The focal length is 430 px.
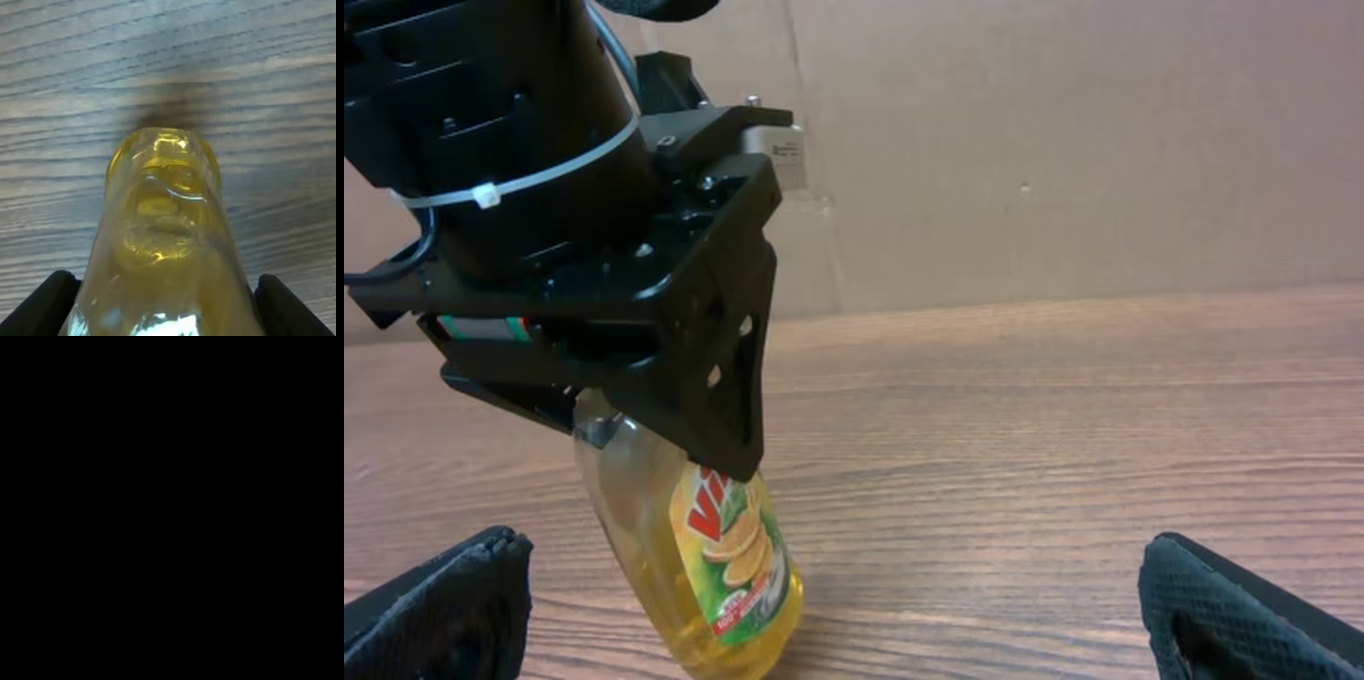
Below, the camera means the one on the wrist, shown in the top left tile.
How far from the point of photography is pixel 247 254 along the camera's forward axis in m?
0.236

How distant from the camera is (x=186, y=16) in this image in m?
0.205

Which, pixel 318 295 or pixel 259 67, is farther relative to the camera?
pixel 318 295

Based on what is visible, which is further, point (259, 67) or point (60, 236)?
point (60, 236)

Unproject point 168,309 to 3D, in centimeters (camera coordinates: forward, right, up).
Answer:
(6.5, 0.0, -2.1)

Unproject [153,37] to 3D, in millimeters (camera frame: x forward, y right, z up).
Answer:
(208, -7, 64)

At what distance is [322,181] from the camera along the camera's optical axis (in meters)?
0.225

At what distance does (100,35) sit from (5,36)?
47mm

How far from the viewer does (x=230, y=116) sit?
21.7 centimetres

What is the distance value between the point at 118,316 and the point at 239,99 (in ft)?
0.547

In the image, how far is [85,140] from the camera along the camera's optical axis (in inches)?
8.70

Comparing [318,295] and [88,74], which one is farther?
[318,295]

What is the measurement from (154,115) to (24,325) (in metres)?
0.157

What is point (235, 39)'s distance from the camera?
20.8cm

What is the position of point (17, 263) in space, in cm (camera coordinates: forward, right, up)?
(23.9, -8.2, -5.2)

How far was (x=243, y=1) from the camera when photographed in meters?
0.203

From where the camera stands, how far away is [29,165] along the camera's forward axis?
0.737ft

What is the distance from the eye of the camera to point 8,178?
0.227 metres

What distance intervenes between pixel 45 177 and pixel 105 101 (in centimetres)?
5.1

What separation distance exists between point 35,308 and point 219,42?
16.4 centimetres

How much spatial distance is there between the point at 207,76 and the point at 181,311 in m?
0.163
